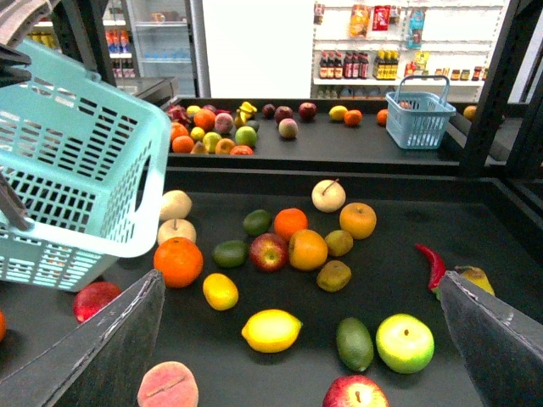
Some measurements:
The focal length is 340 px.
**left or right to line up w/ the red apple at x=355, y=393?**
Right.

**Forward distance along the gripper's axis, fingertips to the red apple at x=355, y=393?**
17.9cm.

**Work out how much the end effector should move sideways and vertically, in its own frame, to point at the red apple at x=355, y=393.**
Right: 10.0cm / down: 35.3cm.

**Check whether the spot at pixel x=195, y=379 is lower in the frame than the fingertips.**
Yes.

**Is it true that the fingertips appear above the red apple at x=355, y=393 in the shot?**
Yes.

